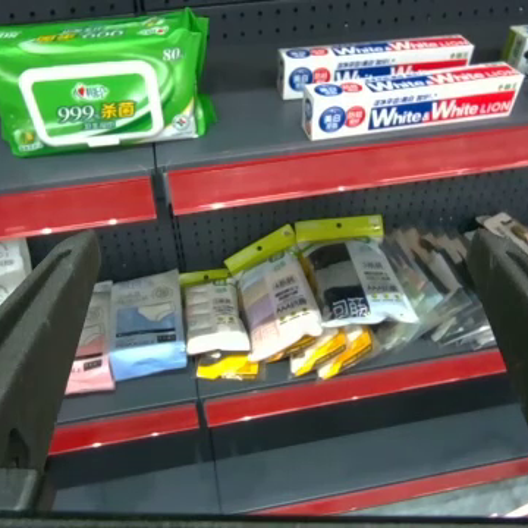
Query: To make 'the wet wipes pack at pixel (148, 345) is ___ the camera than the green wipes pack at pixel (90, 81)' false, which would you put in the blank, closer to or farther from?
Result: Closer to.
Query: Flicking between left and right images of a stereo camera here, which would appear to jump more: the wet wipes pack at pixel (148, 345) or the green wipes pack at pixel (90, 81)?
Result: The green wipes pack.
